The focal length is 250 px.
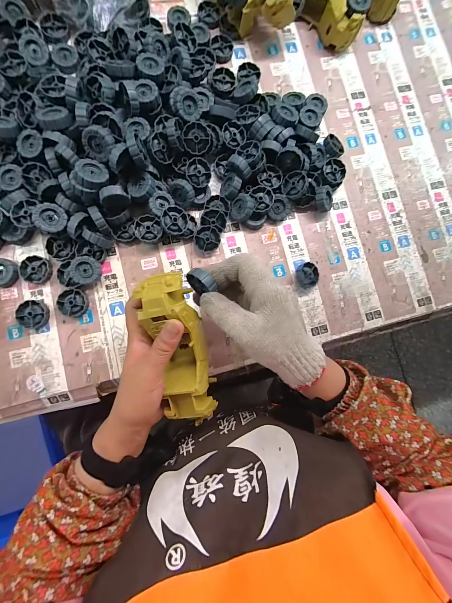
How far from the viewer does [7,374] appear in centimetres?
34.7

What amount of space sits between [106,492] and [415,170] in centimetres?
64.8

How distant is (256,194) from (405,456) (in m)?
0.381

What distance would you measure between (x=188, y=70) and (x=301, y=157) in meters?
0.209

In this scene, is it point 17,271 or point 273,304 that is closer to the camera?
point 273,304

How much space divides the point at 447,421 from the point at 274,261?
1.229 meters

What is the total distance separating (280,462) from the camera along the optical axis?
264 mm

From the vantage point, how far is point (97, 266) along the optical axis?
34.9 cm

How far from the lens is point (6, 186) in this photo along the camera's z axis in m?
0.349

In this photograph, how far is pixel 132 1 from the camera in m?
0.383

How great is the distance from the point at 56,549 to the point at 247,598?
185mm

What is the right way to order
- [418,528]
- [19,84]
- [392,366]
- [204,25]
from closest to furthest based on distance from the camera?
[418,528], [19,84], [204,25], [392,366]

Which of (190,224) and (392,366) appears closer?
(190,224)

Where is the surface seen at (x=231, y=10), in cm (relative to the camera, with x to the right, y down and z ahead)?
(0.9, -48.0, 41.8)

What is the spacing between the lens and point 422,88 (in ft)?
1.531

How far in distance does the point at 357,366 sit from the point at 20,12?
691 mm

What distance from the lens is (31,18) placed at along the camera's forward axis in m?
0.380

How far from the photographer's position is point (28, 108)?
0.328m

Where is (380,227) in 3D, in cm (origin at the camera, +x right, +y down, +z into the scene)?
(26.1, -12.4, 42.7)

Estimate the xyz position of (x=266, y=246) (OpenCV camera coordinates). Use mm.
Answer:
(65, -88, 404)

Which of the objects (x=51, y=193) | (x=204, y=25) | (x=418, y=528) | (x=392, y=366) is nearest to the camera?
(x=418, y=528)

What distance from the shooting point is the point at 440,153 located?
0.454m

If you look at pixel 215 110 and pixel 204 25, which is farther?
pixel 204 25
